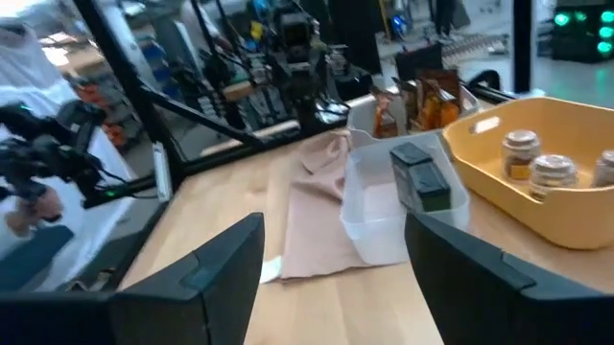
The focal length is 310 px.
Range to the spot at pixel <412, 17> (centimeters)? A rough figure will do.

398

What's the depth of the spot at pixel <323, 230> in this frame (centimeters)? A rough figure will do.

42

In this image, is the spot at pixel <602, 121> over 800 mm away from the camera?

Nope.

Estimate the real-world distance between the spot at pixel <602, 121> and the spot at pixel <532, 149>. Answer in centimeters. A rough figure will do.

7

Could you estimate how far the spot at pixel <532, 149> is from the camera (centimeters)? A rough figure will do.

36

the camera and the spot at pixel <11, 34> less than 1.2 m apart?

Nope.

